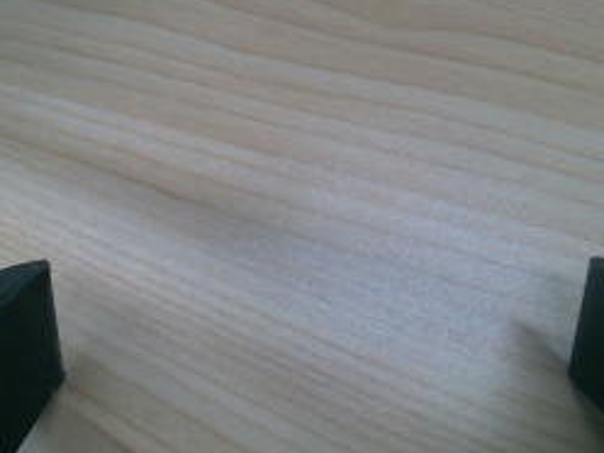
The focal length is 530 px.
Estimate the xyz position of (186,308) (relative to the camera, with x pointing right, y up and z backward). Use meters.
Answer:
(-0.022, -0.016, -0.099)

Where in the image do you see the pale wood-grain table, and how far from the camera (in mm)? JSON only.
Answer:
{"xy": [295, 130], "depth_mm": 121}

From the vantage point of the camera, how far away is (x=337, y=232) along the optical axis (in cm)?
10.9

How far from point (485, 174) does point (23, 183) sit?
0.328ft

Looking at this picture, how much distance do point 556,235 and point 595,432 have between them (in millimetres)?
38

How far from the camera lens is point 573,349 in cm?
9.3

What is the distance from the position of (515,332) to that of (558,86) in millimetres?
64

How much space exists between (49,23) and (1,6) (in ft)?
0.052

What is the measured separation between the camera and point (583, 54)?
0.447 feet

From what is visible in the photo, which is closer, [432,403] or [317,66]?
[432,403]

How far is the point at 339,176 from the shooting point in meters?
0.115

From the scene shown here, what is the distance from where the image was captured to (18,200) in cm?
10.8

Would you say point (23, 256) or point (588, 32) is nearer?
point (23, 256)

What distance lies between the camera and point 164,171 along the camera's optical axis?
11.3 cm

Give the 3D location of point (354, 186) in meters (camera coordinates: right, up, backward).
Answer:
(0.011, 0.008, -0.114)

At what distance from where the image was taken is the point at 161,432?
8.8 cm

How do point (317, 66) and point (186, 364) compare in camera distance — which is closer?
point (186, 364)

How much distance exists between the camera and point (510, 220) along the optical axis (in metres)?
0.112
